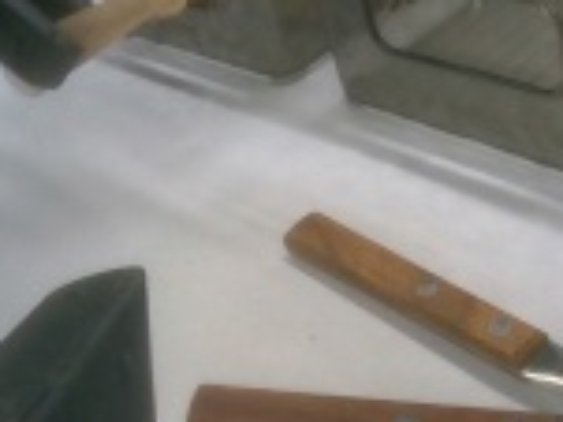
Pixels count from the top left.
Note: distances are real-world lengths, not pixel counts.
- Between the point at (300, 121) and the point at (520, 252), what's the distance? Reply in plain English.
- It's about 127 mm.
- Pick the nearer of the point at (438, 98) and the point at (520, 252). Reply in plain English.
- The point at (520, 252) is nearer the lens.
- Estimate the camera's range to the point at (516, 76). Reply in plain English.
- Looks like 268 mm.
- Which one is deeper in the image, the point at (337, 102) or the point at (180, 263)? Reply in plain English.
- The point at (337, 102) is the more distant one.
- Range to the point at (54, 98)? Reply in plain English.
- Estimated at 423 mm.
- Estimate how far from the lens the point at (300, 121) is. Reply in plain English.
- Depth: 341 mm.
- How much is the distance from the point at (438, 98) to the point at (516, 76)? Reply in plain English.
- Roughly 32 mm in a straight line.
